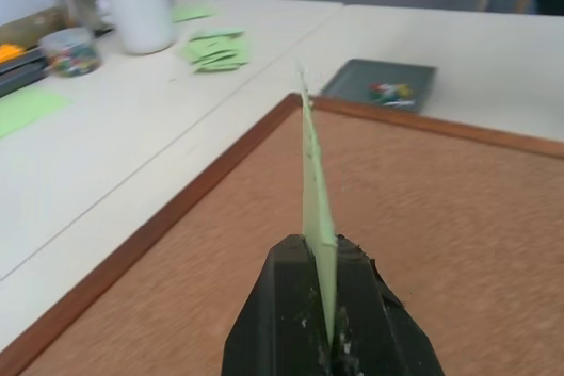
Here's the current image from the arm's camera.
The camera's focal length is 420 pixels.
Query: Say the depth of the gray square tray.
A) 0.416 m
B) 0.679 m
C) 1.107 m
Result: A
